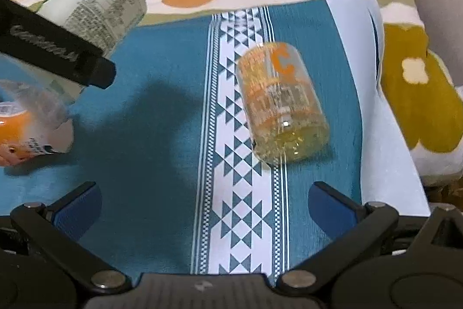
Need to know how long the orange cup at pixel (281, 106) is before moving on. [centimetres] 9.6 centimetres end to end.
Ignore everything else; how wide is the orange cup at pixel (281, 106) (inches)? Somewhere near 2.2 inches.
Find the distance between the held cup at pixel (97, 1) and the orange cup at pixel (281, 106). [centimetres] Close to 13.9 centimetres.
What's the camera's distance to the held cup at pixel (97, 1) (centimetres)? The camera is 17.5 centimetres from the held cup at pixel (97, 1).
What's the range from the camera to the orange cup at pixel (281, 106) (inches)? 8.7 inches, roughly.
